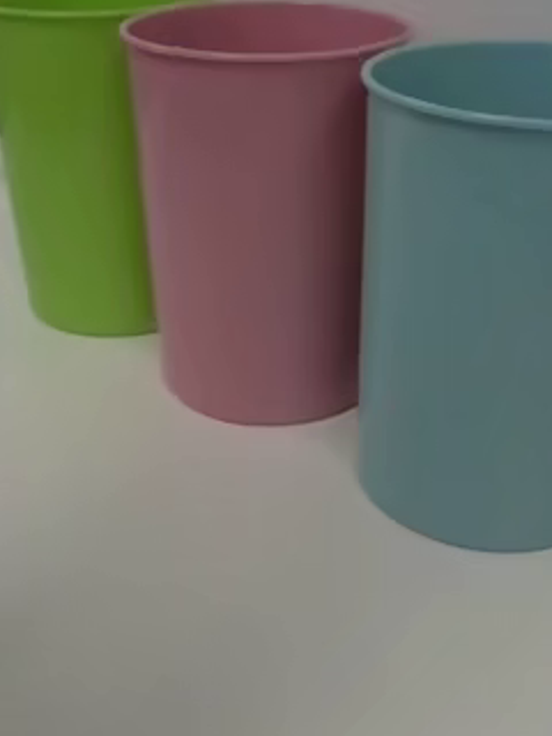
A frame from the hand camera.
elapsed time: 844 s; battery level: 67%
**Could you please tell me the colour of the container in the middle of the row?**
The middle container is pink.

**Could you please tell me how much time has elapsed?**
844 seconds

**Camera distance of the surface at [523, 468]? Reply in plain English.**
The camera's distance to the surface at [523, 468] comes out to 44.4 centimeters.

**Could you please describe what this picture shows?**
Three round, open-topped containers in green, pink and light blue stand in a diagonal row on a plain pale surface.

